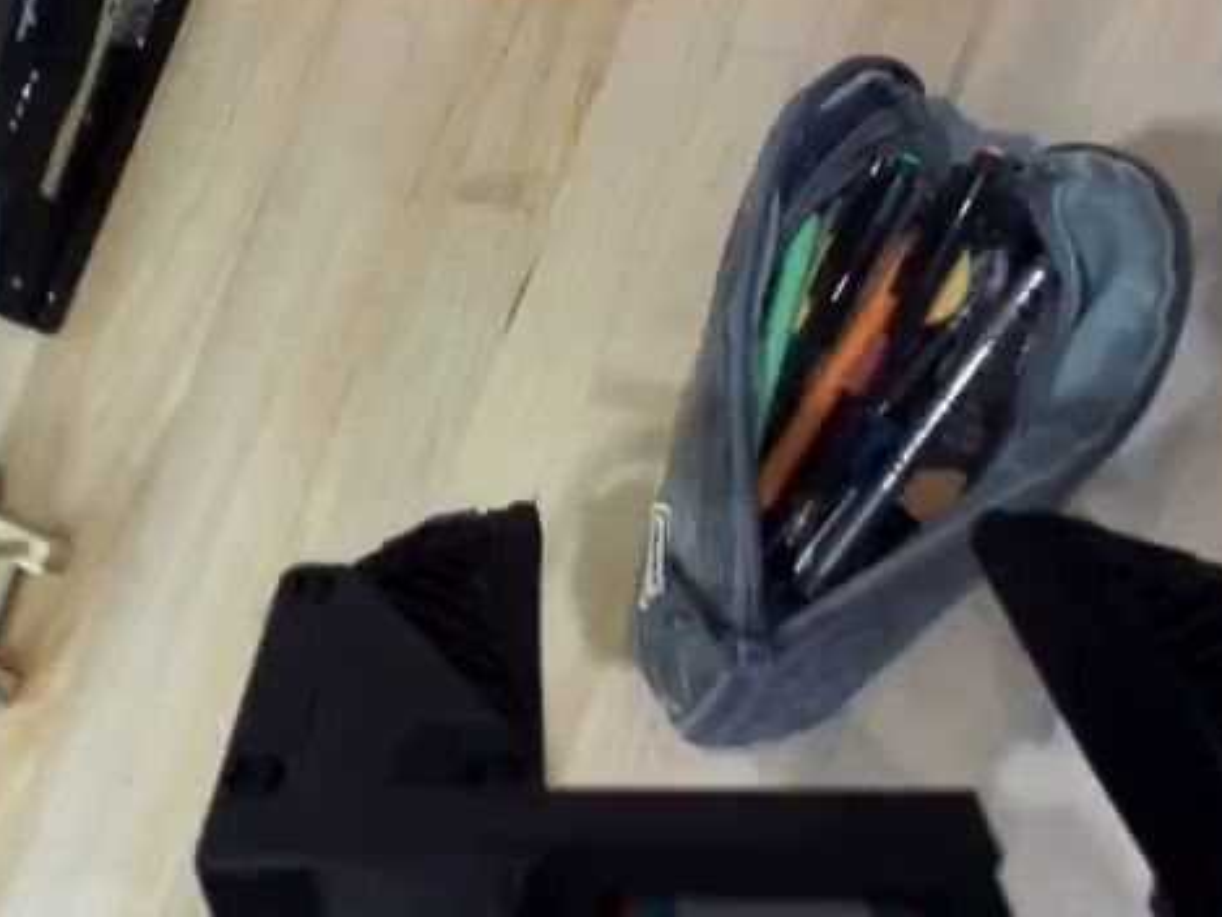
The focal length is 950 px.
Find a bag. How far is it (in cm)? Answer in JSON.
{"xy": [754, 670], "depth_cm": 27.2}
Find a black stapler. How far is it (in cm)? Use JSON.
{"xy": [95, 27], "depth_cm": 42.8}
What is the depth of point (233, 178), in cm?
44.4
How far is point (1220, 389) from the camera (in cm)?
32.4
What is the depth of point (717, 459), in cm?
28.0
